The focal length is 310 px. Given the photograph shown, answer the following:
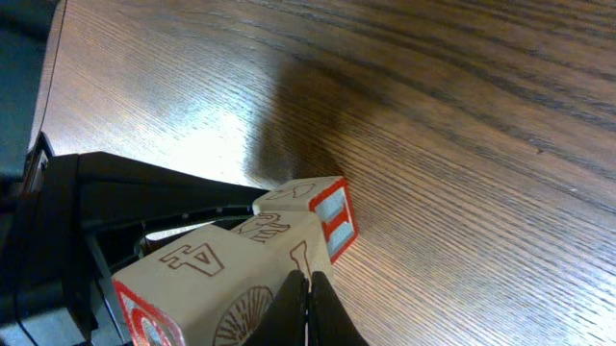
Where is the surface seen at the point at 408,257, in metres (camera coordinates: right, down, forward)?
(0.044, 0.036, 0.133)

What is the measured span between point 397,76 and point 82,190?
11.4 cm

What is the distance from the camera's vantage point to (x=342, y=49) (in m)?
0.121

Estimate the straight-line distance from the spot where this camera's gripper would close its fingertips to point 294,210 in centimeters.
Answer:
3.1

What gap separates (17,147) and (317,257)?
0.282 feet

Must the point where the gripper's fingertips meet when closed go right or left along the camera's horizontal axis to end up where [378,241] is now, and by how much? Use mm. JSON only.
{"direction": "right", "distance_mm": 33}

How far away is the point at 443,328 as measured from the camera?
13.4cm

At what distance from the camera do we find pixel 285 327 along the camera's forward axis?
6.1 centimetres

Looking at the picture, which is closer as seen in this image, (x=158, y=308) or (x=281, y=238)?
(x=158, y=308)

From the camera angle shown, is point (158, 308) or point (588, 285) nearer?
point (158, 308)

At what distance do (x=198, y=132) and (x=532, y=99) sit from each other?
0.537ft

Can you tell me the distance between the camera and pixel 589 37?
8.2cm

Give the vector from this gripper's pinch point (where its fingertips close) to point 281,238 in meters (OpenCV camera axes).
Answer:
(-0.007, -0.014, 0.001)

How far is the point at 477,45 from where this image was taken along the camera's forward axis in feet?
0.315

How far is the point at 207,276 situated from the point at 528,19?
0.367ft

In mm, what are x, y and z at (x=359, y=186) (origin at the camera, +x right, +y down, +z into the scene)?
(24, 7, 136)

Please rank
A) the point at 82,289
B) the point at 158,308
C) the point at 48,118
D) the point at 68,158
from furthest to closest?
the point at 48,118, the point at 68,158, the point at 82,289, the point at 158,308

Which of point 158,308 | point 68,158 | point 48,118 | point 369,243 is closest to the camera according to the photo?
point 158,308

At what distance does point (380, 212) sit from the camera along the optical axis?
134 millimetres

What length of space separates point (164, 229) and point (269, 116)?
2.79 inches

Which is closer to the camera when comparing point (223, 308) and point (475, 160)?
point (223, 308)

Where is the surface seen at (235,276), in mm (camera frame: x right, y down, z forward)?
(-17, 26, 76)

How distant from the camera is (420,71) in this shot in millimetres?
108

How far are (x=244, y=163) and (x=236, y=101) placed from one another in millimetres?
34

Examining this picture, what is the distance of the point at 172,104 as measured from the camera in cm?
19.5

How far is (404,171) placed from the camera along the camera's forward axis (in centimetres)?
12.2

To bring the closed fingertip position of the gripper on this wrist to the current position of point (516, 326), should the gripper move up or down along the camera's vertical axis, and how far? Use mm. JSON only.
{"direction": "down", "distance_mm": 23}
